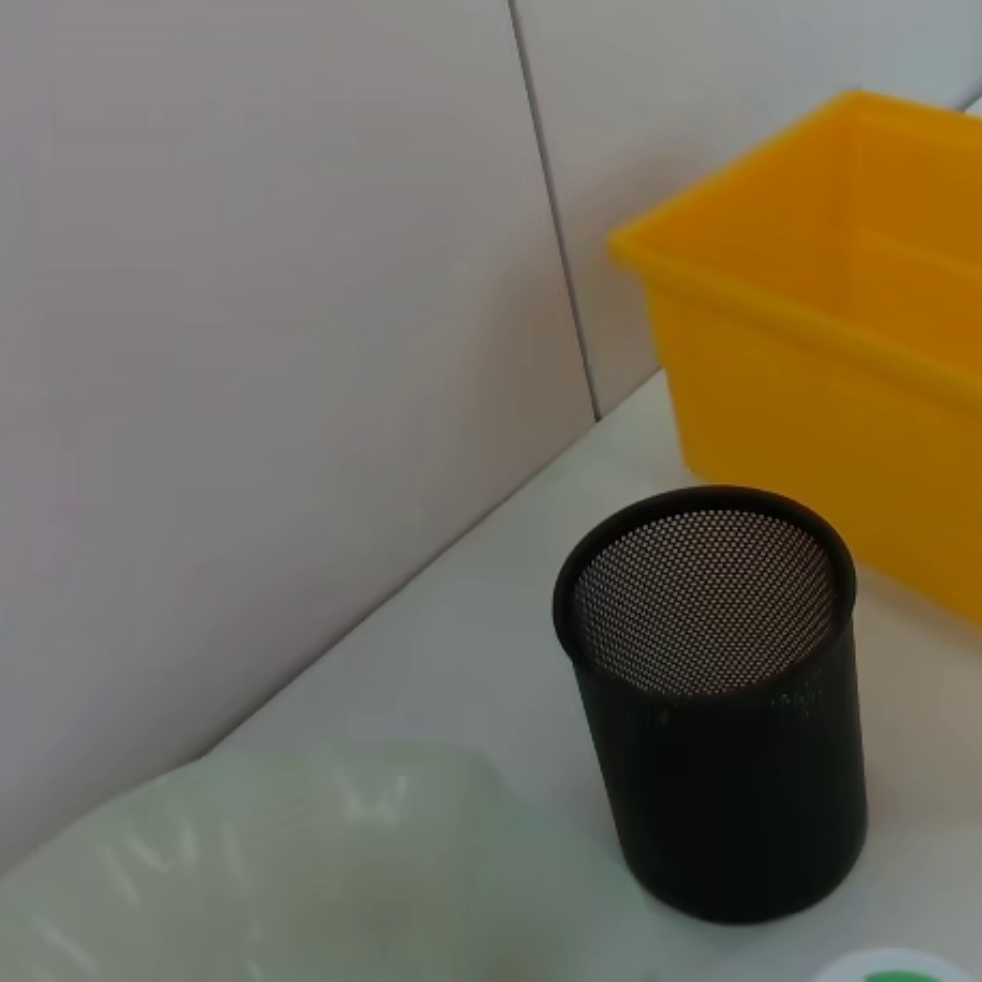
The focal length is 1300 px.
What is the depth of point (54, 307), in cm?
37.6
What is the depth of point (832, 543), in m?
0.358
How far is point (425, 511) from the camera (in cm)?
52.6
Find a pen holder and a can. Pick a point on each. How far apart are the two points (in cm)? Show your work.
Pen holder: at (717, 704), depth ~ 32.6 cm
Can: at (742, 790), depth ~ 34.9 cm
Difference across the image ~ 2.8 cm
Depth difference = 34.9 - 32.6 = 2.3 cm
Total distance = sqrt(difference across the image**2 + depth difference**2) = sqrt(2.8**2 + 2.3**2) = 3.6 cm
